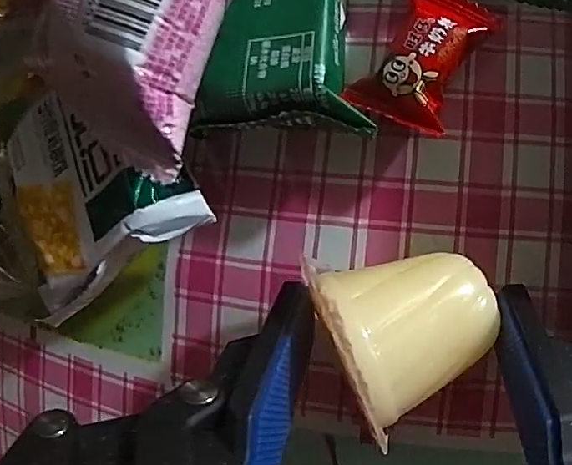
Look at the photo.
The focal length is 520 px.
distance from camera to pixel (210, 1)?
106 millimetres
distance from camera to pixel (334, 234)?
139 millimetres
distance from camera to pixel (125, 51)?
100 millimetres
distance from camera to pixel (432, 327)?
100 millimetres
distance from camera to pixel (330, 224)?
139 millimetres
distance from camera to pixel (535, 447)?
73 millimetres
